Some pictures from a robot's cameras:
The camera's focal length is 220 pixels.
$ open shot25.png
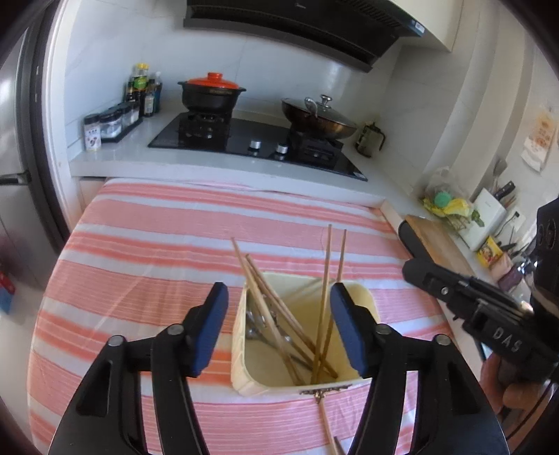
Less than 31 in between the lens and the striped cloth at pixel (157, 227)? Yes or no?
Yes.
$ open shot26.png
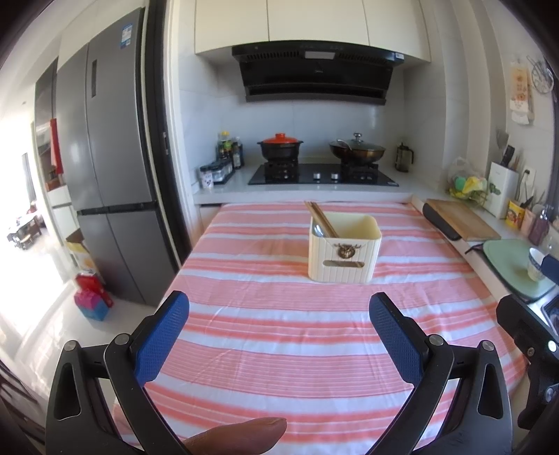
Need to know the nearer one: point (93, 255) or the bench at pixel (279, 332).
Of the two, point (93, 255) and the bench at pixel (279, 332), the one nearest the camera is the bench at pixel (279, 332).
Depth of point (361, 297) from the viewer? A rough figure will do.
The distance from the camera to point (361, 297) is 18 in.
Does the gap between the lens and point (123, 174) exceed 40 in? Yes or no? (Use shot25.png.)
No.
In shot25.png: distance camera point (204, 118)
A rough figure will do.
From where the picture was taken, point (204, 118) is about 26 in away.
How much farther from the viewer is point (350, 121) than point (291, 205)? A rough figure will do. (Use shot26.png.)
The range offset of point (350, 121) beyond point (291, 205) is 14 in.
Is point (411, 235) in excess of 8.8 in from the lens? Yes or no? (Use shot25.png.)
Yes.
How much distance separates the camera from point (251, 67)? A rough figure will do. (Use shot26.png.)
Point (251, 67) appears at a camera distance of 37 in.
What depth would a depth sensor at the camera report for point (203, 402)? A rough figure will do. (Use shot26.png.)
Looking through the camera, point (203, 402) is about 10 in away.
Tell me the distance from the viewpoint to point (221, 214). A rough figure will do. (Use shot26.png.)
Point (221, 214) is at a depth of 34 in.
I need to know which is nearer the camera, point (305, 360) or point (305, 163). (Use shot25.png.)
In the depth comparison of point (305, 360) and point (305, 163), the closer one is point (305, 360).
